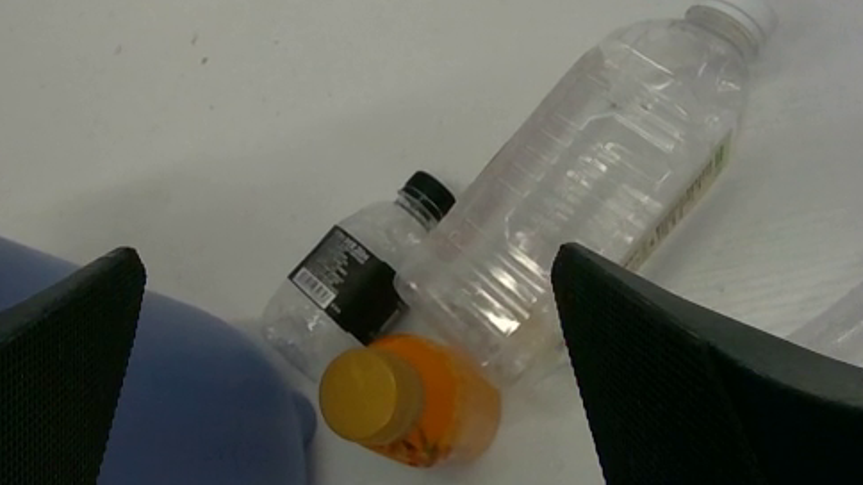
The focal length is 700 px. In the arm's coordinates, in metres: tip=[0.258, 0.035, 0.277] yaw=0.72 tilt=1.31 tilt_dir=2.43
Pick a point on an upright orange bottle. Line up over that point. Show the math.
Upright orange bottle: pixel (409, 405)
Going straight down, the gripper lands at: (593, 367)
Offset right in the picture ≈ -0.060 m
Offset up in the picture ≈ -0.023 m
Picture right, in the arm's axes = (cos(yaw), sin(yaw)) = (cos(0.72), sin(0.72)) = (0.752, 0.659)
Picture up, in the arm's axes = (-sin(yaw), cos(yaw)) = (-0.659, 0.752)
Move = offset right × picture right + offset up × picture up = -0.060 × (0.752, 0.659) + (-0.023) × (-0.659, 0.752) = (-0.030, -0.057) m
Goal = tip + move = (0.258, 0.035) + (-0.030, -0.057) = (0.228, -0.022) m
Distance to move = √((-0.030)² + (-0.057)²) = 0.064 m
Lined up before moving (within 0.02 m)? 0.064 ≥ 0.02, so no
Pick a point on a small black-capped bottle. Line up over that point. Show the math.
Small black-capped bottle: pixel (361, 279)
Going straight down, the gripper lands at: (593, 367)
Offset right in the picture ≈ -0.109 m
Offset up in the picture ≈ 0.047 m
Picture right, in the arm's axes = (cos(yaw), sin(yaw)) = (cos(0.72), sin(0.72)) = (0.752, 0.659)
Picture up, in the arm's axes = (-sin(yaw), cos(yaw)) = (-0.659, 0.752)
Move = offset right × picture right + offset up × picture up = -0.109 × (0.752, 0.659) + 0.047 × (-0.659, 0.752) = (-0.113, -0.036) m
Goal = tip + move = (0.258, 0.035) + (-0.113, -0.036) = (0.145, -0.001) m
Distance to move = √((-0.113)² + (-0.036)²) = 0.119 m
Lined up before moving (within 0.02 m)? 0.119 ≥ 0.02, so no
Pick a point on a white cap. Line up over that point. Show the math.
White cap: pixel (735, 16)
Going straight down, the gripper lands at: (593, 367)
Offset right in the picture ≈ 0.099 m
Offset up in the picture ≈ 0.157 m
Picture right, in the arm's axes = (cos(yaw), sin(yaw)) = (cos(0.72), sin(0.72)) = (0.752, 0.659)
Picture up, in the arm's axes = (-sin(yaw), cos(yaw)) = (-0.659, 0.752)
Move = offset right × picture right + offset up × picture up = 0.099 × (0.752, 0.659) + 0.157 × (-0.659, 0.752) = (-0.029, 0.183) m
Goal = tip + move = (0.258, 0.035) + (-0.029, 0.183) = (0.229, 0.218) m
Distance to move = √((-0.029)² + 0.183²) = 0.185 m
Lined up before moving (within 0.02 m)? 0.185 ≥ 0.02, so no
